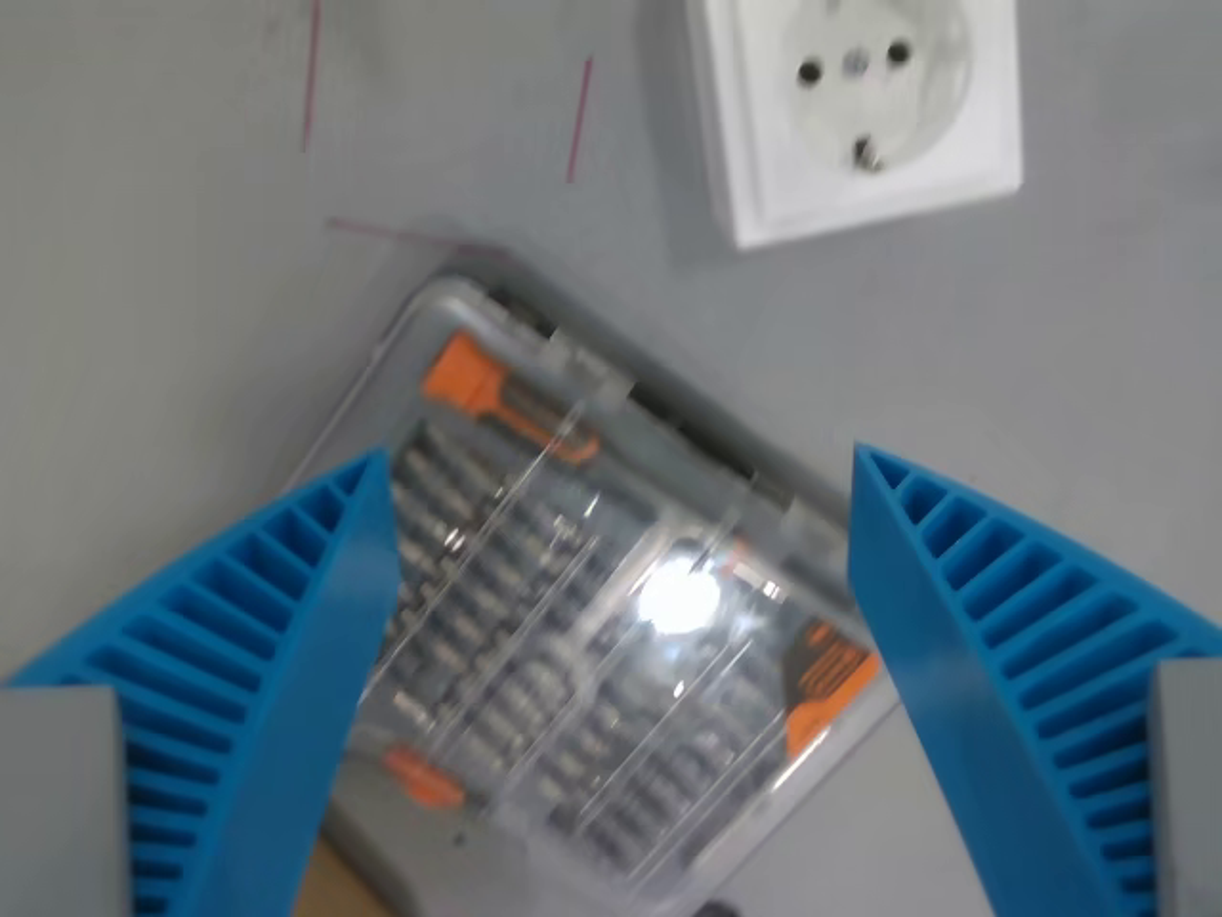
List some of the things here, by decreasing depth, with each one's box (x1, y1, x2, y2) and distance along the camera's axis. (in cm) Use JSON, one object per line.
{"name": "clear plastic screwdriver kit", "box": [298, 277, 895, 915], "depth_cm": 32.0}
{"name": "white power socket", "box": [687, 0, 1022, 248], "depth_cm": 25.1}

